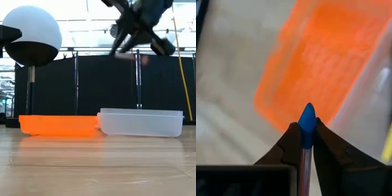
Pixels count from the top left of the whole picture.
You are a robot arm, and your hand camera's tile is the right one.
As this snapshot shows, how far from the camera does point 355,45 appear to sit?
0.240 meters

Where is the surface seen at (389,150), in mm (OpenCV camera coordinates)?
(112, 62, 209)

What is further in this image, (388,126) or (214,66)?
(214,66)

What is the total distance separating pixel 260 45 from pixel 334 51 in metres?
0.150

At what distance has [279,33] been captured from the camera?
31.0 centimetres

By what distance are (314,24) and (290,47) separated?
0.052m

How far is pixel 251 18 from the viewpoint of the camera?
349 millimetres

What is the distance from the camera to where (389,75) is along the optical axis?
217 millimetres

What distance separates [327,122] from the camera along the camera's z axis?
257mm

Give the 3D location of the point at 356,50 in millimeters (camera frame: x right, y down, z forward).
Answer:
(84, -63, 239)

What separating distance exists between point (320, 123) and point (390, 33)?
0.181m

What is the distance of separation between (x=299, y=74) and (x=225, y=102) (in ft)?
0.631

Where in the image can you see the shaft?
(304, 158)

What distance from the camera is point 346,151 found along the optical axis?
69 mm

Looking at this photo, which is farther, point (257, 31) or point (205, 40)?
point (205, 40)

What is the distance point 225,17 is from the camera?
394 mm

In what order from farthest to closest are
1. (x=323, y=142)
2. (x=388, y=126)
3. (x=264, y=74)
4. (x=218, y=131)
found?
(x=218, y=131) > (x=264, y=74) > (x=388, y=126) > (x=323, y=142)

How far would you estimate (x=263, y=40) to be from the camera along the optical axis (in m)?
0.329
